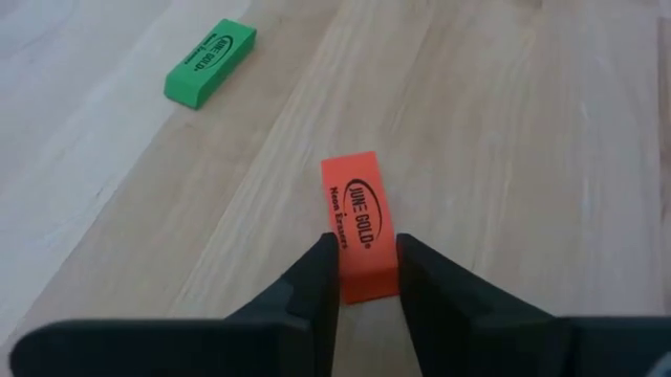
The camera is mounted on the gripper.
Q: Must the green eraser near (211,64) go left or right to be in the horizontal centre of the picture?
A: Right
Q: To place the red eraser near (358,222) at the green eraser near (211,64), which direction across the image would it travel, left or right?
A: Left
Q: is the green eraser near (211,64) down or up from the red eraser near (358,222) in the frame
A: Up
